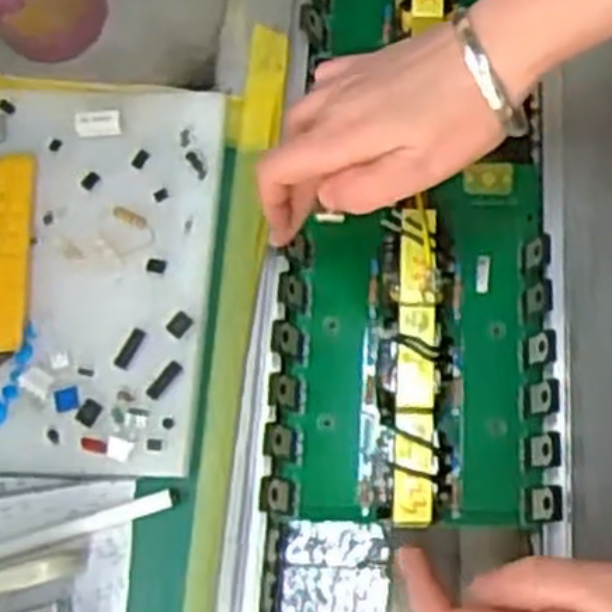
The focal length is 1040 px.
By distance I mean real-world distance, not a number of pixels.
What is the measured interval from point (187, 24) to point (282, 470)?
1.060 ft

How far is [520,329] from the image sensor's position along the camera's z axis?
508 millimetres

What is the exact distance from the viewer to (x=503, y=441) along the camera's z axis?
49.1 centimetres

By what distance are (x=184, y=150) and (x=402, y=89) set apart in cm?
14.4

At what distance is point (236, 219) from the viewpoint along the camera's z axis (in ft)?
1.666

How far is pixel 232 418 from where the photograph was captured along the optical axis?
1.618ft

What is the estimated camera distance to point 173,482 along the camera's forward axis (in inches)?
19.07

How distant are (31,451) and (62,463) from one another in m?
0.015

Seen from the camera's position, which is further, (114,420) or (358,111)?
(114,420)

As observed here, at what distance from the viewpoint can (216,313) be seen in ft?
1.640

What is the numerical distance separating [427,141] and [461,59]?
3.6 cm

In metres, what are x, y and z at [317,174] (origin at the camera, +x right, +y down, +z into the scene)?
(0.005, -0.055, 0.432)

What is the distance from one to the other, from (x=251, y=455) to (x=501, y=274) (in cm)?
14.9

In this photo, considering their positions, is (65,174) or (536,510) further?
(65,174)

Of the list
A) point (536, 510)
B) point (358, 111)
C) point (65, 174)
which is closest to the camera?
point (358, 111)

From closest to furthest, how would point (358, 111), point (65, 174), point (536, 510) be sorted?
point (358, 111) → point (536, 510) → point (65, 174)

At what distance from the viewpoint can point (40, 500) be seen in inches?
19.47

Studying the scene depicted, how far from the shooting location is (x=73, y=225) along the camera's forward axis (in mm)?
515

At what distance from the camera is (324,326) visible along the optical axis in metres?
0.512

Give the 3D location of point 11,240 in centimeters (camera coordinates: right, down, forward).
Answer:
(-13.9, -3.2, 51.1)

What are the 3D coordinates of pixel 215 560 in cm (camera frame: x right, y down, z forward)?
(-3.9, 11.1, 48.4)

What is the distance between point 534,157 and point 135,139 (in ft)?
0.665

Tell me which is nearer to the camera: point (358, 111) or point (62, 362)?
point (358, 111)
